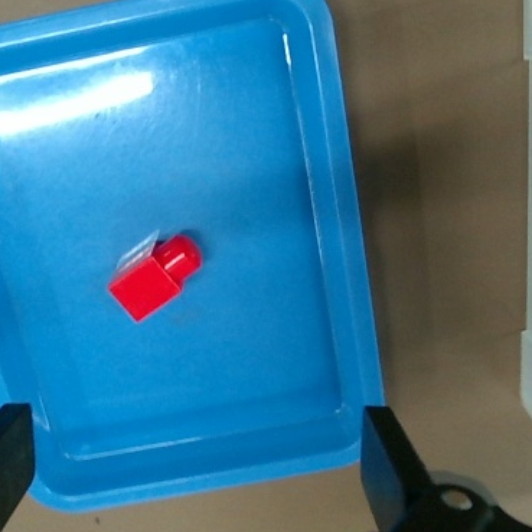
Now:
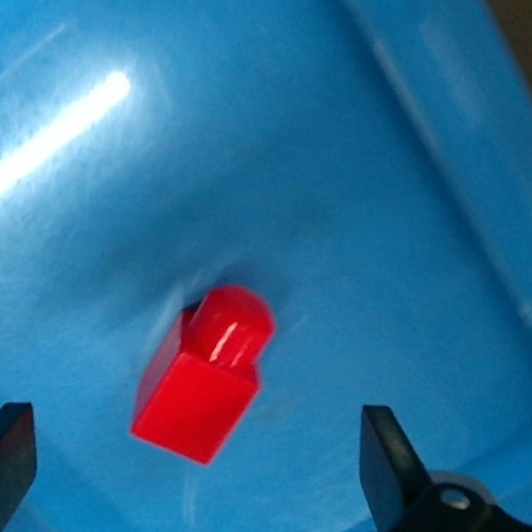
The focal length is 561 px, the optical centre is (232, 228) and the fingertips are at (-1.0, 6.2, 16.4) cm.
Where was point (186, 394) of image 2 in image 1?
[144, 278]
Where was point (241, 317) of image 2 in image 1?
[186, 253]
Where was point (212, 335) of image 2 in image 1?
[168, 256]
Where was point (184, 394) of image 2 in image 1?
[143, 278]
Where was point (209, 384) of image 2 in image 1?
[157, 277]
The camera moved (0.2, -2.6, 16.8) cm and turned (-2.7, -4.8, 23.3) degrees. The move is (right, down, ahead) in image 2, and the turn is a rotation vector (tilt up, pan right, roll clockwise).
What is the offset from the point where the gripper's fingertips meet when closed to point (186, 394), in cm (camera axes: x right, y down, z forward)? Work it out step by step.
Match in image 1: (144, 278)
Lens distortion: small
Without the rotation = (144, 278) rotated by (2.7, 4.8, -23.3) degrees = (212, 273)
Shift in y = 273 - 394 = -121 px
Pixels from centre = 273 - 228 = 45 px
Depth = (focal length * move down - pixels from centre * move ahead) / shift = (561 * (-2.6) - 45 * 16.8) / (-121) = (-1458.6 - 756) / (-121) = -2214.6 / (-121) = 18.3 cm
Right of the camera = (x - centre x) * depth / focal length = (186 - 232) * 18.3 / 561 = -1.5 cm
Down from the camera = (y - centre y) * depth / focal length = (394 - 228) * 18.3 / 561 = 5.4 cm
From the fingertips = (right, down, depth) - fingertips = (-1.5, 5.4, 18.3) - (-1.0, 6.2, 16.4) = (-0.5, -0.8, 1.9) cm
If I closed now, would that point be between the fingertips? no
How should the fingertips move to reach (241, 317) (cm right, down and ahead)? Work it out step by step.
Match in image 1: (186, 253)
Lens distortion: small
Without the rotation = (186, 253) rotated by (2.7, 4.8, -23.3) degrees = (240, 234)
Shift in y = 234 - 317 = -83 px
Pixels from centre = 234 - 228 = 6 px
Depth = (focal length * move down - pixels from centre * move ahead) / shift = (561 * (-2.6) - 6 * 16.8) / (-83) = (-1458.6 - 100.8) / (-83) = -1559.4 / (-83) = 18.8 cm
Right of the camera = (x - centre x) * depth / focal length = (241 - 232) * 18.8 / 561 = 0.3 cm
Down from the camera = (y - centre y) * depth / focal length = (317 - 228) * 18.8 / 561 = 3.0 cm
From the fingertips = (right, down, depth) - fingertips = (0.3, 3.0, 18.8) - (-1.0, 6.2, 16.4) = (1.3, -3.2, 2.4) cm
If I closed now, would that point be between the fingertips? no
